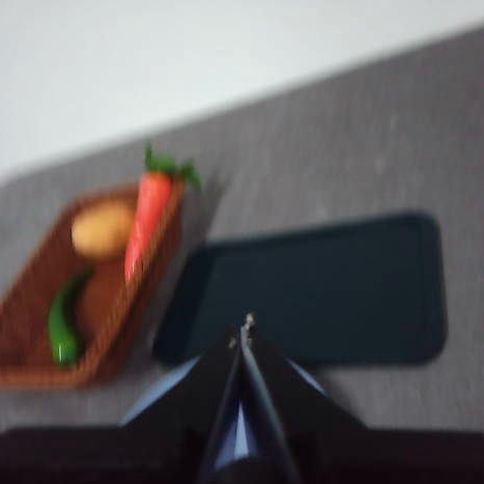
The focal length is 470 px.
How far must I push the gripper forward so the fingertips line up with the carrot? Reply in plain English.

Close to 43.3 cm.

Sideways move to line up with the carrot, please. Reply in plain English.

Estimate: 10.0 cm left.

